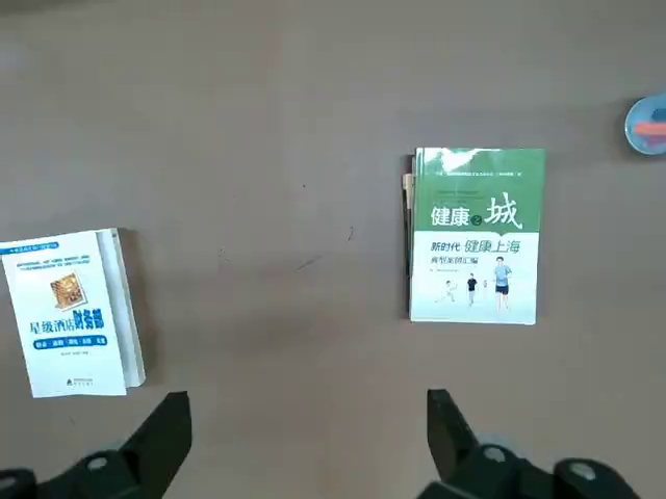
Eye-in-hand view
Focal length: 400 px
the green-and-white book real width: 17.9cm.
